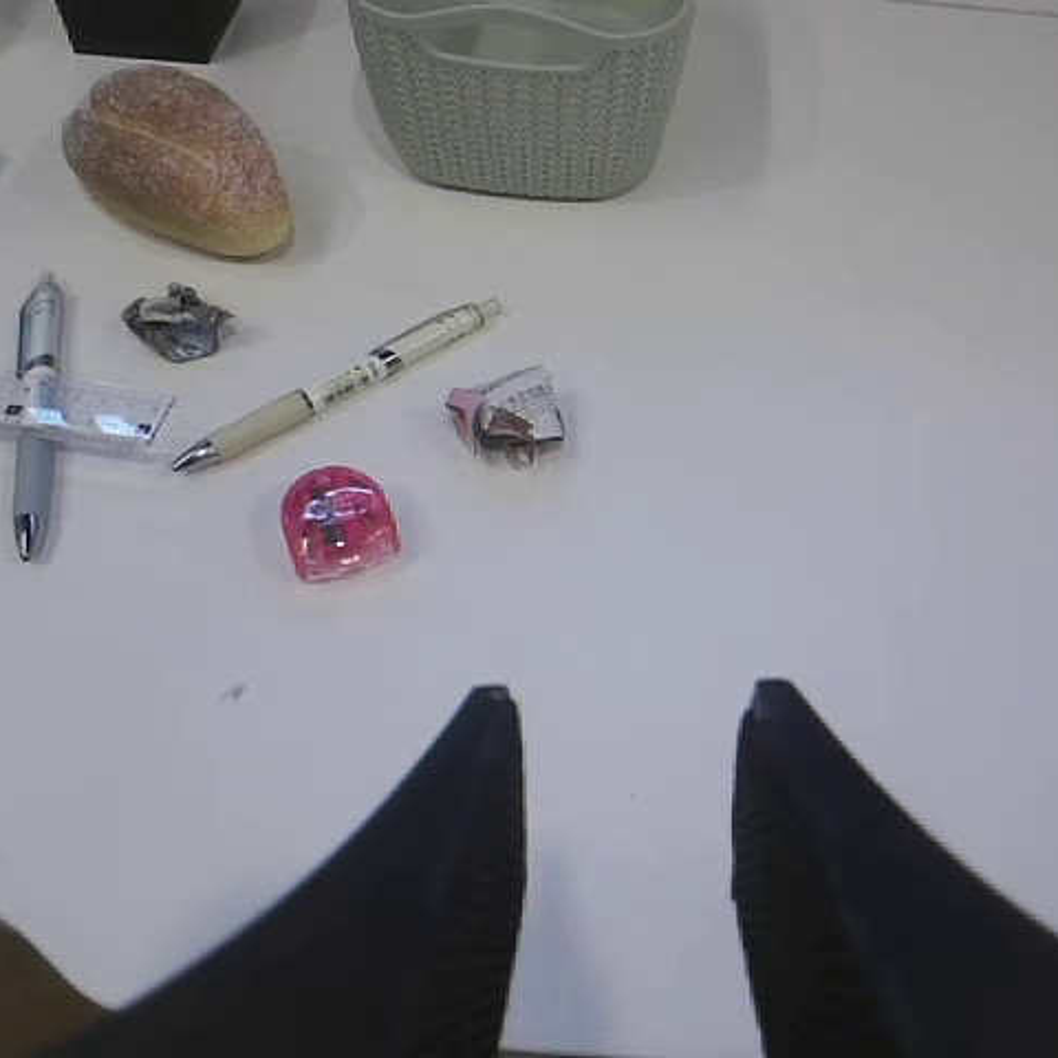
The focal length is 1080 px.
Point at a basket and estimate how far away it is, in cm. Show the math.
Pixel: (523, 100)
Edges: (373, 101), (673, 101)
Size in pixels = 673 - 373 = 300 px
Real size ≈ 13.5 cm
Depth = focal length · real size / size in pixels = 1080 · 13.5 / 300 = 48.6 cm
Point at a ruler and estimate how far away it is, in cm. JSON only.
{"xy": [47, 406], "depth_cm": 41.0}
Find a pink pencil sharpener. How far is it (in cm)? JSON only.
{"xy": [340, 527], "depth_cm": 37.7}
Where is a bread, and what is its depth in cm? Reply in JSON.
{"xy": [175, 162], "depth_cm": 44.3}
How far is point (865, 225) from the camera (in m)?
0.524
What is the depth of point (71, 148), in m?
0.465
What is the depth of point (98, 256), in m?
0.478
